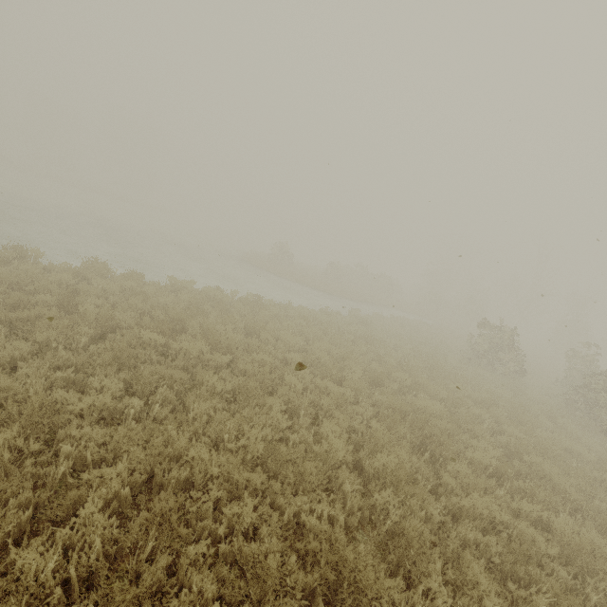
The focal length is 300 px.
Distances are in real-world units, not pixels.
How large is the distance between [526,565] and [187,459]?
16.7 ft

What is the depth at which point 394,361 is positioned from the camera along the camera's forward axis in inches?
460

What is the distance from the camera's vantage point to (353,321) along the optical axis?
1684cm

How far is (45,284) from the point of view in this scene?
314 inches

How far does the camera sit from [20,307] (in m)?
6.90

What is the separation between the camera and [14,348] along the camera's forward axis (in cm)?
551

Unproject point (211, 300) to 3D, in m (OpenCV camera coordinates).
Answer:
(-3.76, -0.14, 12.47)

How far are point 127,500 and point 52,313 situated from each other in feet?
15.7

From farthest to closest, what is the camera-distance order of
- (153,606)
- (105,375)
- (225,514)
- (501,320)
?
1. (501,320)
2. (105,375)
3. (225,514)
4. (153,606)

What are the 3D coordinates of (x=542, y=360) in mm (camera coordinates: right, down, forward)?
(19980, 4806, 25422)

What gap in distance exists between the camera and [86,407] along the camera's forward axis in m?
4.44

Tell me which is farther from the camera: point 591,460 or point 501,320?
point 501,320

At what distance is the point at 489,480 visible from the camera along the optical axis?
21.3 feet

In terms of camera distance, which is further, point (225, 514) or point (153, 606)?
point (225, 514)

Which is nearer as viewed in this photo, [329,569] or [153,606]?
[153,606]

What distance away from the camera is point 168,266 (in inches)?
691

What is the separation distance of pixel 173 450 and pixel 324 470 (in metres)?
2.28

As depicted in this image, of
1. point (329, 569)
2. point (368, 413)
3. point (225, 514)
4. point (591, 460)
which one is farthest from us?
point (591, 460)
